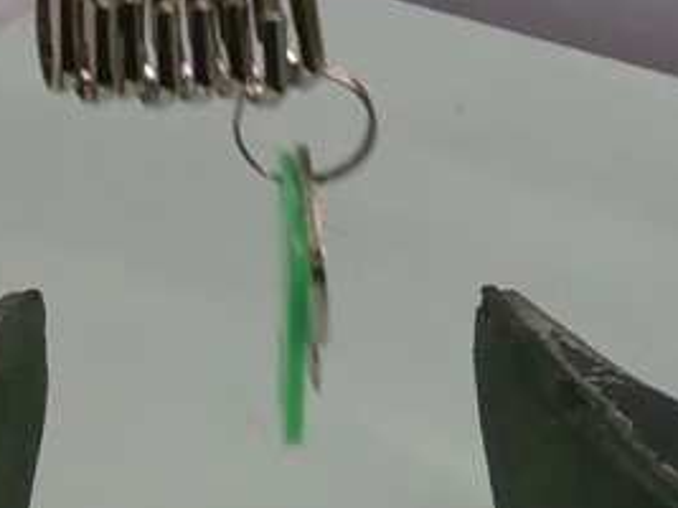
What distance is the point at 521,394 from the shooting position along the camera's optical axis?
12.5 centimetres

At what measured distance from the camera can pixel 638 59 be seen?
0.783 m

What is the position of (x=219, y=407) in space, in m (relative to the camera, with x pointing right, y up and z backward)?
(-0.055, -0.069, -0.501)

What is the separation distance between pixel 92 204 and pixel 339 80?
165mm

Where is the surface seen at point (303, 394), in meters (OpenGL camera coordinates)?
(-0.017, -0.062, -0.491)

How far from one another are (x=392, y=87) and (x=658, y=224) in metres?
0.194

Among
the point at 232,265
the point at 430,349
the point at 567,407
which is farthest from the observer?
the point at 232,265

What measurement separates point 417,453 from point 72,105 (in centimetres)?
33.8

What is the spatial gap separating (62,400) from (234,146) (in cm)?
21.1

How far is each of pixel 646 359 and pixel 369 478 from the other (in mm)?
150

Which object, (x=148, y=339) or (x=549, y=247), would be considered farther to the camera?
(x=549, y=247)

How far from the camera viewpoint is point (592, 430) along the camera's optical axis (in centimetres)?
9.9

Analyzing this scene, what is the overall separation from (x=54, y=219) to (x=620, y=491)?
0.541 m

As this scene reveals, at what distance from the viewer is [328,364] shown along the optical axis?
522 mm

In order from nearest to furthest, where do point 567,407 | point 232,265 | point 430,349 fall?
point 567,407
point 430,349
point 232,265

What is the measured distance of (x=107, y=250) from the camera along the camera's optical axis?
1.905 feet

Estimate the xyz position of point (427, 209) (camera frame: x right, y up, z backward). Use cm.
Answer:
(4.8, 2.5, -60.8)

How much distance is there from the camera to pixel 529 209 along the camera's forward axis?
0.609 metres

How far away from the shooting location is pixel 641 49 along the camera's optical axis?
30.54 inches

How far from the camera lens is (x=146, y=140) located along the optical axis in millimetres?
656

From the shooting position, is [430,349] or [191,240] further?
[191,240]

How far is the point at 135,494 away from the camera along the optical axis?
18.32 inches
